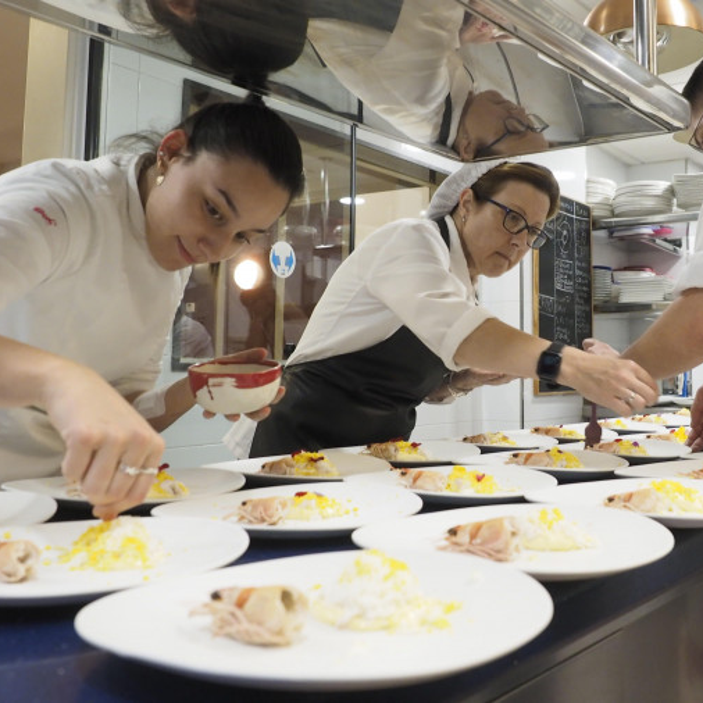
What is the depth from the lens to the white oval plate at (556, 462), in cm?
177.1
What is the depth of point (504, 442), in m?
2.227
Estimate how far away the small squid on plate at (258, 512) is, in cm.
105.3
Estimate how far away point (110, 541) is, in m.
0.825
